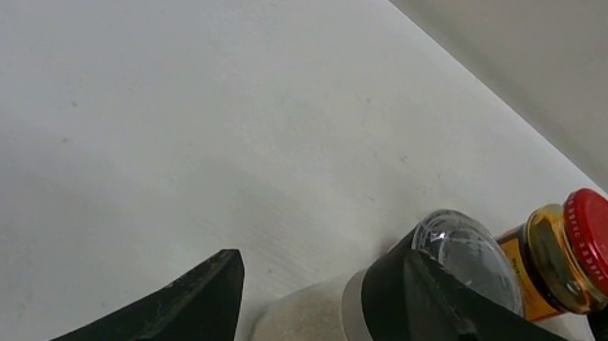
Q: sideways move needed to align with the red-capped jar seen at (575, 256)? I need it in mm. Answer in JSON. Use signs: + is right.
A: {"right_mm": 130}
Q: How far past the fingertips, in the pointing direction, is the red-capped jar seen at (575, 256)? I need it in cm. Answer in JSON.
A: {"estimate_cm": 6.5}
